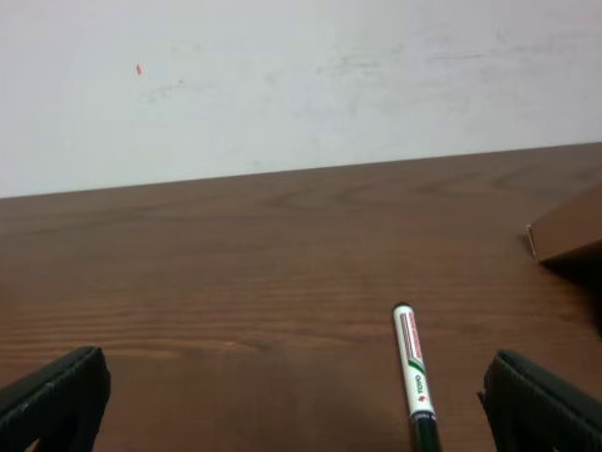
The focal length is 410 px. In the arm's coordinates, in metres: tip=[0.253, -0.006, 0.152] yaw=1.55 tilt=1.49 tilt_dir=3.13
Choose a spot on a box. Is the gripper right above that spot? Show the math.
Box: pixel (588, 234)
Spot straight below the gripper: below the picture
Gap right in the picture ≈ 0.213 m
Gap up in the picture ≈ 0.190 m
Picture right, in the arm's axes = (cos(yaw), sin(yaw)) = (cos(1.55), sin(1.55)) = (0.021, 1.000)
Picture up, in the arm's axes = (-sin(yaw), cos(yaw)) = (-1.000, 0.021)
Move = gap right × picture right + gap up × picture up = 0.213 × (0.021, 1.000) + 0.190 × (-1.000, 0.021) = (-0.186, 0.217) m
Goal = tip + move = (0.253, -0.006) + (-0.186, 0.217) = (0.067, 0.211) m
Distance to move = √((-0.186)² + 0.217²) = 0.286 m
Lined up (within 0.02 m)? 0.286 ≥ 0.02, so no
